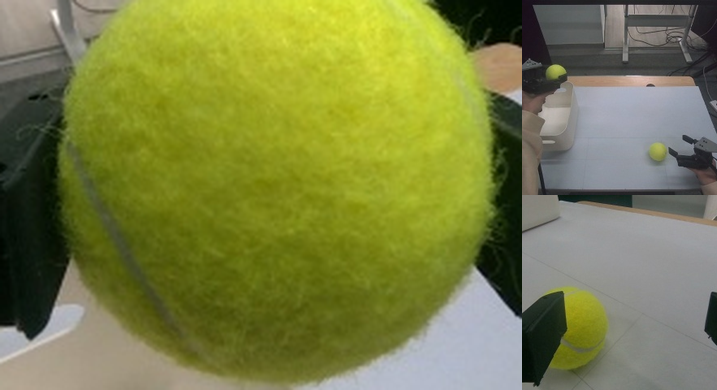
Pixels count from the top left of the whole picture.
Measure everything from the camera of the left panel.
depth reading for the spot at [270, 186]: 7 cm.
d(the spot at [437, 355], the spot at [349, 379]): 7 cm.
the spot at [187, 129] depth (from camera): 7 cm.
